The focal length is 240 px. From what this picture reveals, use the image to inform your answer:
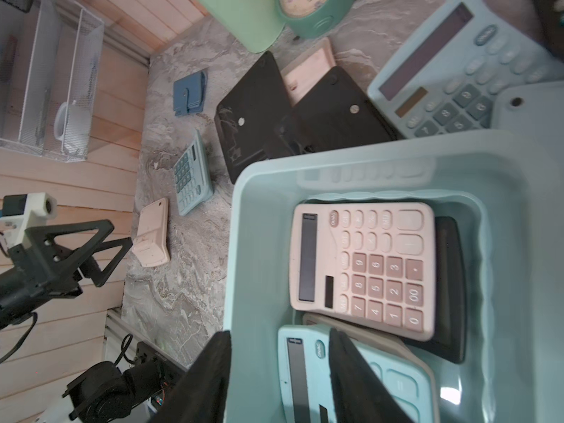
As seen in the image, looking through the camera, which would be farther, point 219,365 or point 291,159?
point 291,159

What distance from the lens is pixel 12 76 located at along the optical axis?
49.9 centimetres

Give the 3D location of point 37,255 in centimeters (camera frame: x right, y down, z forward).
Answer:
(-28.2, 4.7, 27.1)

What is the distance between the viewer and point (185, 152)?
515 millimetres

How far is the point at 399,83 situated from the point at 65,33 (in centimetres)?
75.4

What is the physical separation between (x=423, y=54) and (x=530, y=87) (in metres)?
0.095

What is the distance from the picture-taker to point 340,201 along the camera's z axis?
27.9 centimetres

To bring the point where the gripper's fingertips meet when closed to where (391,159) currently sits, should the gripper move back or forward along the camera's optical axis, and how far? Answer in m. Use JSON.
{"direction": "forward", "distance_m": 0.060}

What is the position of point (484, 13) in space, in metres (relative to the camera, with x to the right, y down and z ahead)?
(0.193, -0.176, 0.223)

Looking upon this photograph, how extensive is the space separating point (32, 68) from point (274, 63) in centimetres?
56.0

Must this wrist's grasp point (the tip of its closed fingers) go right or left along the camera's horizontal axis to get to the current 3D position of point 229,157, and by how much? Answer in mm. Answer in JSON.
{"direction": "left", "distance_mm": 92}

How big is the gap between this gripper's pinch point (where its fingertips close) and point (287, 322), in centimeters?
20.4

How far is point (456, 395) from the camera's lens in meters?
0.220

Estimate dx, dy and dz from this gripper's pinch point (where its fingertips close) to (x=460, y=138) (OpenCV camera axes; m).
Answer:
(0.101, -0.088, 0.038)

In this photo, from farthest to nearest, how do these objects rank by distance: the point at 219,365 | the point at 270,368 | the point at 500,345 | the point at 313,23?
the point at 313,23, the point at 270,368, the point at 500,345, the point at 219,365

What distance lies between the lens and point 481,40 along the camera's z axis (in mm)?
226

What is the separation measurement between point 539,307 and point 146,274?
684 mm

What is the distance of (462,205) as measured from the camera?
0.217 m

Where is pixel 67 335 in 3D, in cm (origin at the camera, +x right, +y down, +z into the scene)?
(-56.1, 30.1, 61.8)

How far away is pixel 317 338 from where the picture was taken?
0.247m

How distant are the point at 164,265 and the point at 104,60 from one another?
567mm

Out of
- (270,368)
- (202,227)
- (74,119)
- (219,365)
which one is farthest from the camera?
(74,119)

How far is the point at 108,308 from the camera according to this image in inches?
27.04

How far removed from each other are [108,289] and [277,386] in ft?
2.116

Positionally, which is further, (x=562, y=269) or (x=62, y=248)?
(x=62, y=248)

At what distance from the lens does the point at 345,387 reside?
2.98 inches
